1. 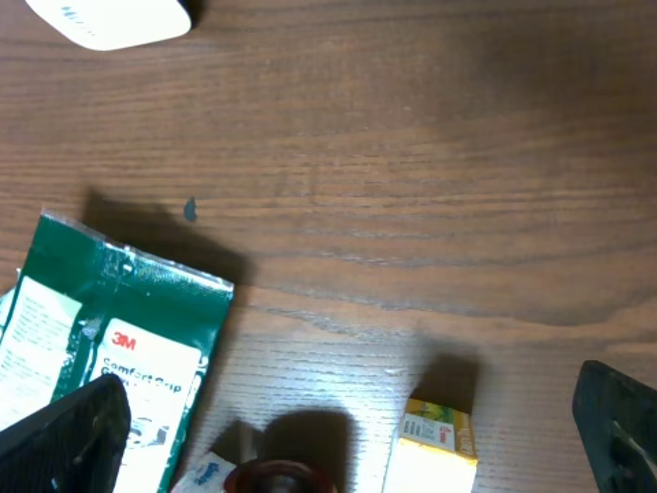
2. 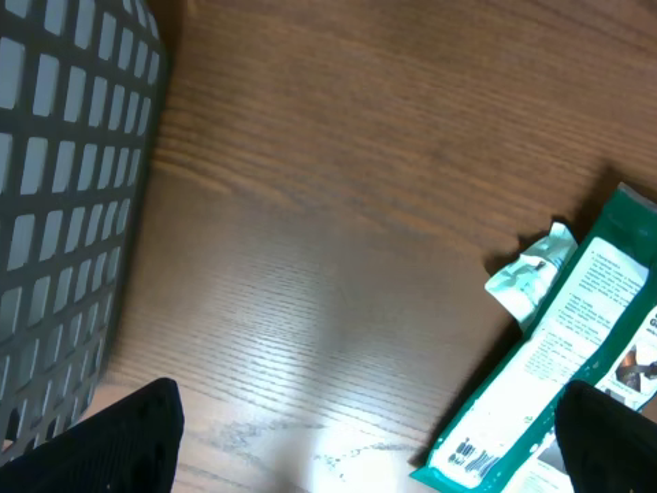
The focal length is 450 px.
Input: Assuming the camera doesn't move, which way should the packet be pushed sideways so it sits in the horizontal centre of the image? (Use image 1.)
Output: right
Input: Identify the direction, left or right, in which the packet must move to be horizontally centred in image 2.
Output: left
